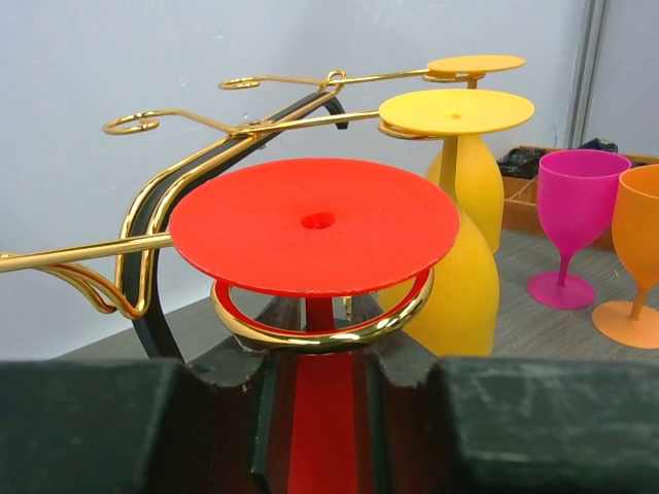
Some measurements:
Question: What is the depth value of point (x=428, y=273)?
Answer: Estimated at 9.7 centimetres.

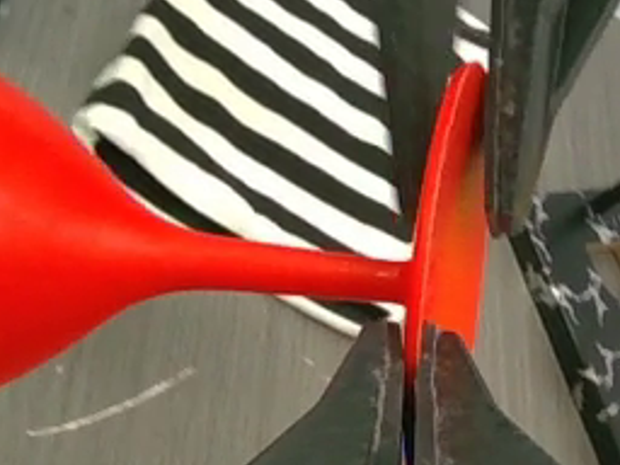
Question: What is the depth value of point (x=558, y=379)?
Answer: Estimated at 55.8 centimetres.

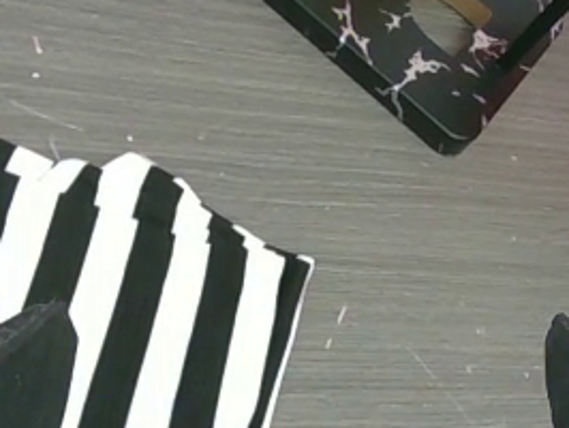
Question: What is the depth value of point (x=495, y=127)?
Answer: Estimated at 49.7 centimetres.

